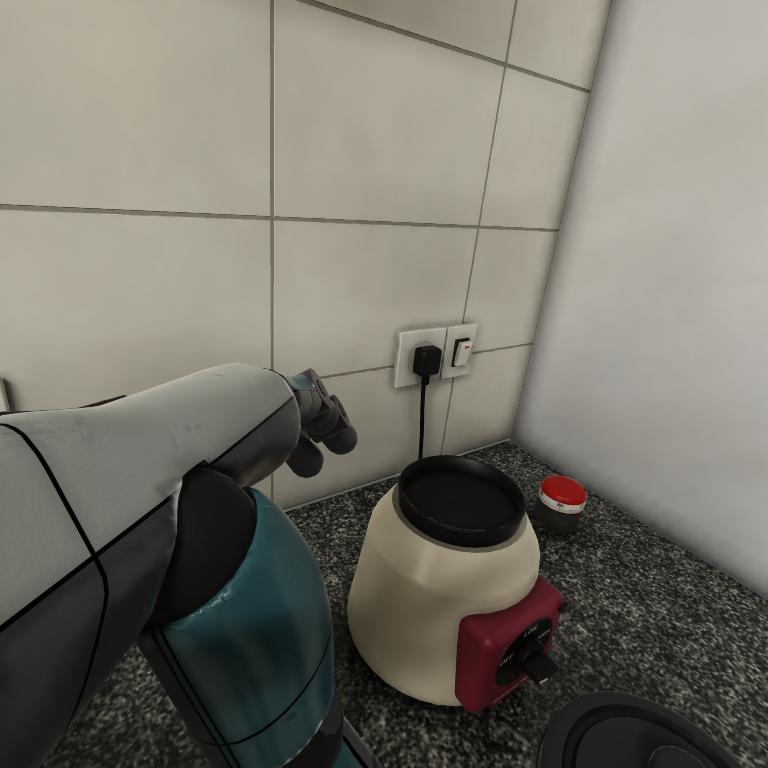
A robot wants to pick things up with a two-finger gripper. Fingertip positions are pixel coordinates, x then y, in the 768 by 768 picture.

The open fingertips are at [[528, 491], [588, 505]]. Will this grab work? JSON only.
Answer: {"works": true}

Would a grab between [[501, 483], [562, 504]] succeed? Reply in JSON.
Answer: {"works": false, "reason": "finger_hits_object"}

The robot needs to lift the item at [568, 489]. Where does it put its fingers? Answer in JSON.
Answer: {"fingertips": [[530, 493], [590, 514]]}

